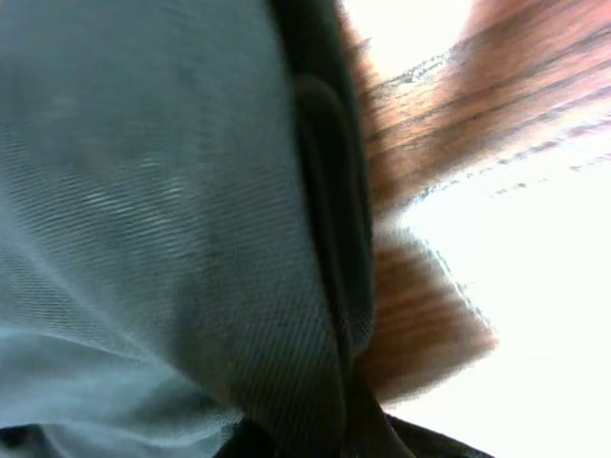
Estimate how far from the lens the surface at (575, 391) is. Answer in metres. 0.11 metres
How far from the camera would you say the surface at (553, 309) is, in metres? 0.10 metres
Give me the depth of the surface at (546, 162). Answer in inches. 3 inches
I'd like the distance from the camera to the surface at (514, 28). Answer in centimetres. 7 centimetres
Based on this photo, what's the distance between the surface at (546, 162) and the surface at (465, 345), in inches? 2 inches
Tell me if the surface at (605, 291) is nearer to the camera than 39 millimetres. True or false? False
